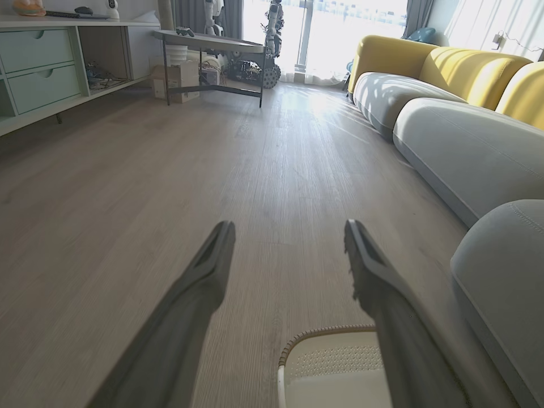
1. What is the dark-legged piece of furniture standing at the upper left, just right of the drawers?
A low table
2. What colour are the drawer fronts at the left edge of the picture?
Pale green
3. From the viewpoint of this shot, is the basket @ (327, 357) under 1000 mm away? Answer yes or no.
yes
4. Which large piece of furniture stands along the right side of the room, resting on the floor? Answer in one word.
Sofa
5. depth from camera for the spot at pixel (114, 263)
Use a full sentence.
From the lens, the spot at pixel (114, 263) is about 772 mm away.
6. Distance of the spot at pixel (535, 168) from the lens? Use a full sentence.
The spot at pixel (535, 168) is at a depth of 748 mm.
